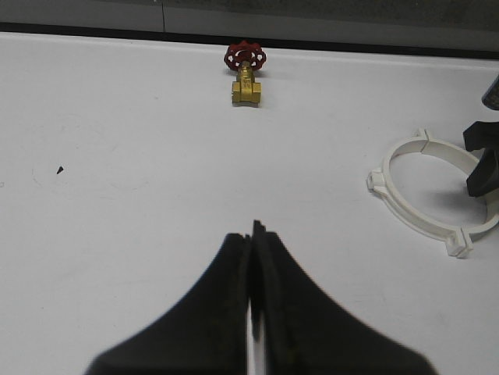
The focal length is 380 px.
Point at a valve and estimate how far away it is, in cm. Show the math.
Pixel: (245, 58)
Edges: (243, 100), (245, 40)
Size in the image = √((245 - 243)² + (100 - 40)²) = 60 px
Physical size ≈ 7.5 cm
Distance = focal length × physical size / size in the image = 380 × 7.5 / 60 = 47.5 cm
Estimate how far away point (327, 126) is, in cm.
45.7
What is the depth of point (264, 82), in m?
0.498
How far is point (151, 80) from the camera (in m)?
0.479
